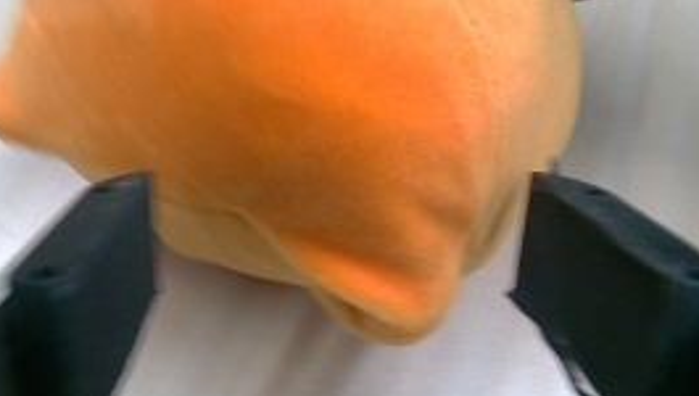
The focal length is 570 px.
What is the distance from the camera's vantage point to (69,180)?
0.551 feet

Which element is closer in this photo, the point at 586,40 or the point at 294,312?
the point at 294,312

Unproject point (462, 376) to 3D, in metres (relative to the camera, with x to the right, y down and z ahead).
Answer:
(0.030, 0.048, 0.161)

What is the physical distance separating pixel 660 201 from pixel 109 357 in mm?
203

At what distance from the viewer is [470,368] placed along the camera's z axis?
163mm

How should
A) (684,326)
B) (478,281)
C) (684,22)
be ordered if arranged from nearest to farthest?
(684,326)
(478,281)
(684,22)

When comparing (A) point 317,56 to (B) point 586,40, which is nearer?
(A) point 317,56

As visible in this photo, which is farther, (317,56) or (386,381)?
(386,381)

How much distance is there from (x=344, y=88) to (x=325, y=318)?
9.8 cm

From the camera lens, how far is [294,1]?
0.239 feet

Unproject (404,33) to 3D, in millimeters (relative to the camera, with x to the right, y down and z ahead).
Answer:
(7, -21, 75)

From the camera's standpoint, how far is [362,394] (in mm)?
152

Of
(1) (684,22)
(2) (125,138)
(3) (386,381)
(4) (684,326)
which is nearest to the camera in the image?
(4) (684,326)

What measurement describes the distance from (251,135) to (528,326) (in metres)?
0.124

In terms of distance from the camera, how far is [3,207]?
158 millimetres

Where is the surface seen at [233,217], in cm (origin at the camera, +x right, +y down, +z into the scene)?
(-2.0, 0.3, 9.6)

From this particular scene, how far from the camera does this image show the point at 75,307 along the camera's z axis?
6.3 cm

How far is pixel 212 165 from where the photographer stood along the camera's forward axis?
8.7 centimetres

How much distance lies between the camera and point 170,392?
5.53 inches

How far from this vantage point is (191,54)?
7.7 cm

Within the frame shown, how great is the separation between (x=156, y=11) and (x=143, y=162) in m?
0.027
